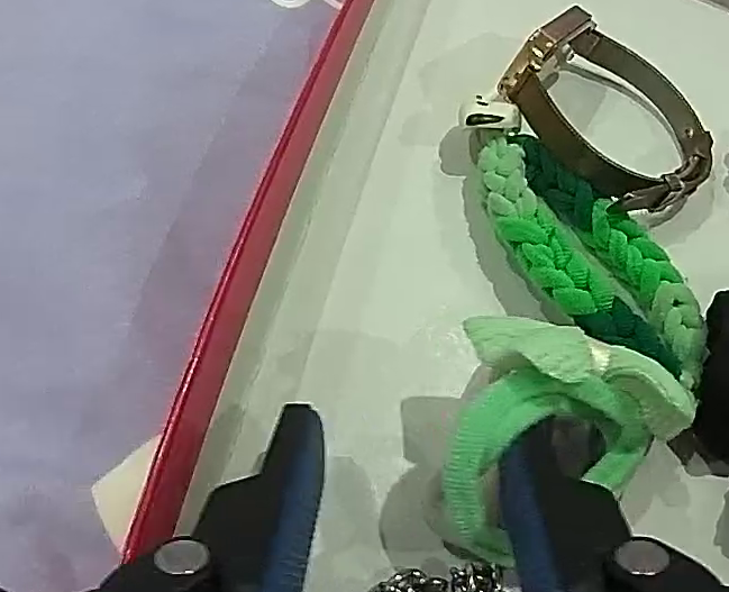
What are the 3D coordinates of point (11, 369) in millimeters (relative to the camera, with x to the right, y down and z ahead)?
(-75, 16, 133)

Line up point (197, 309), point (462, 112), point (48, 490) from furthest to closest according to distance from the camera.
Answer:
1. point (462, 112)
2. point (197, 309)
3. point (48, 490)

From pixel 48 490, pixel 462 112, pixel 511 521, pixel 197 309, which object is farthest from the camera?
pixel 462 112

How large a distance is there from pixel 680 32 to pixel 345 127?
5.05 inches

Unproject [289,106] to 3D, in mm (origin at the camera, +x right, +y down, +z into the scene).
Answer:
(-19, -47, 169)

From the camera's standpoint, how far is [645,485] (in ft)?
0.461

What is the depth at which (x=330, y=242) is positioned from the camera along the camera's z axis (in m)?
0.157

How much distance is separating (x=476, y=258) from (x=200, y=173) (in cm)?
6.8

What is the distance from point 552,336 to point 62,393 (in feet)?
0.317

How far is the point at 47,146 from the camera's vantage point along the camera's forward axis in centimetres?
15.5

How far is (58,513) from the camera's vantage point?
0.123m

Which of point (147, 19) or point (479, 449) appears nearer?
point (479, 449)

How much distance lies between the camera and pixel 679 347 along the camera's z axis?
0.143 m

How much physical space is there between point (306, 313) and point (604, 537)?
82 millimetres

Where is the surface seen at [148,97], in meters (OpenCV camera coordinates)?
(-0.055, -0.049, 0.164)

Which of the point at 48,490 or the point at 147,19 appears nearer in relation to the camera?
the point at 48,490

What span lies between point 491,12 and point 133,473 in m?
0.164

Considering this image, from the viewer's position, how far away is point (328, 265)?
0.154 m

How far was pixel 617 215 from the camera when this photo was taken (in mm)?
161

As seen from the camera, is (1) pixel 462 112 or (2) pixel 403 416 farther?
(1) pixel 462 112

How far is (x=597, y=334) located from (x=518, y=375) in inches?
1.39

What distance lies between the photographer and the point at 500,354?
11.7 centimetres

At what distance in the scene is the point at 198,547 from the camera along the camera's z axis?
0.084m
